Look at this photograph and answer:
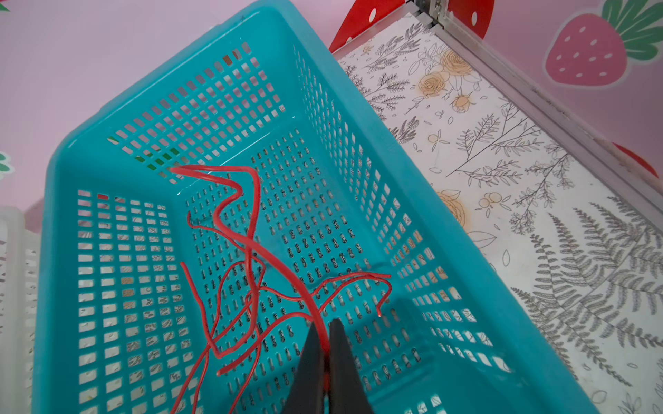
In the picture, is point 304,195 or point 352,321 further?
point 304,195

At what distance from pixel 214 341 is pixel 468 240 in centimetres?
23.9

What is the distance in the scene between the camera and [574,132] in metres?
0.216

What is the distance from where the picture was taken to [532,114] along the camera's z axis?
217 mm

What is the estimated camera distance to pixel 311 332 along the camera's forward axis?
8.4 cm

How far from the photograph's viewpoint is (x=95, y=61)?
0.227 meters

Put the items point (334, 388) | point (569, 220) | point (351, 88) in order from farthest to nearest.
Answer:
point (569, 220)
point (351, 88)
point (334, 388)

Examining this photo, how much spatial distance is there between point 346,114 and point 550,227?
0.617ft

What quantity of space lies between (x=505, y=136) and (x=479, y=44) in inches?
6.35

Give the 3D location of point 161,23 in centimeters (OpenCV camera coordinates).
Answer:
(-16.3, -16.4, 22.8)

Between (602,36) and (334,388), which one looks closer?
(334,388)

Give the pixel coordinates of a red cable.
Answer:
[272, 258]

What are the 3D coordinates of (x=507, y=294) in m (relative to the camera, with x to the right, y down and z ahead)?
(0.075, 0.037, 0.097)

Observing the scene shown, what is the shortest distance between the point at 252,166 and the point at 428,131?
0.201 meters

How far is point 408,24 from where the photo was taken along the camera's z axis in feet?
0.952

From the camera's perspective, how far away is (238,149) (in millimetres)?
285

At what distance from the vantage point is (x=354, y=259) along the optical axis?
0.217 metres

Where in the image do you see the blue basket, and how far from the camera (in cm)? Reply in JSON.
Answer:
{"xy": [59, 252], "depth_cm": 17.9}

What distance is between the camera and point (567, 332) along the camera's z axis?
0.548 ft
